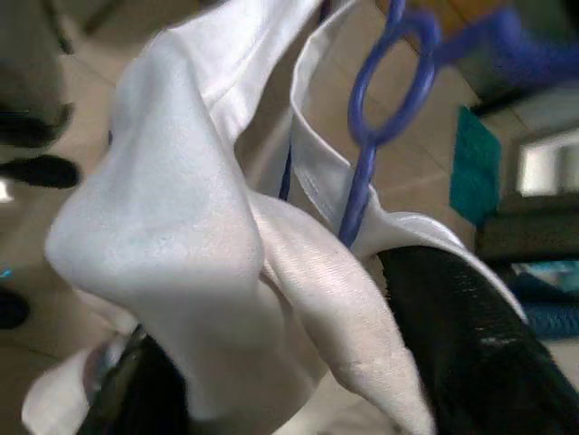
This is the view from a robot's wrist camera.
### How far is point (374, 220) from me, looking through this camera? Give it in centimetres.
8.0 cm

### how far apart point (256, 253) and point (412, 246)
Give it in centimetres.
3.3 cm

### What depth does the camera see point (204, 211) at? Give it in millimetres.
58 mm

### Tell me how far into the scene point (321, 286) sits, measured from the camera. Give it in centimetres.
6.3 cm

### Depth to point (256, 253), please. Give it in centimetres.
6.0 cm

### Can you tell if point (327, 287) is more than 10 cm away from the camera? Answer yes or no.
no

